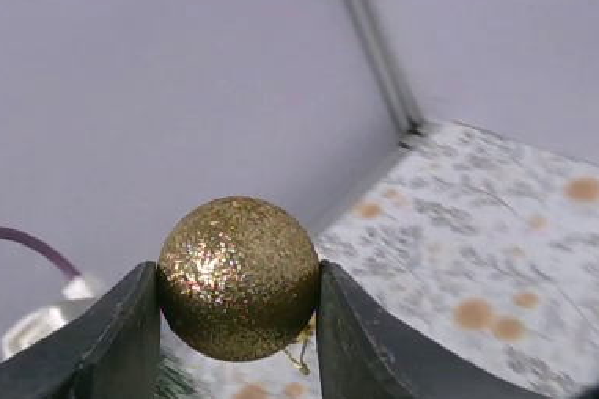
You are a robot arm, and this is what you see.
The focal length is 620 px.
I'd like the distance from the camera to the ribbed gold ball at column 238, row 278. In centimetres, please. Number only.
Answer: 12.8
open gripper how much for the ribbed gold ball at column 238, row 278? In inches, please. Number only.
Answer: 1.4
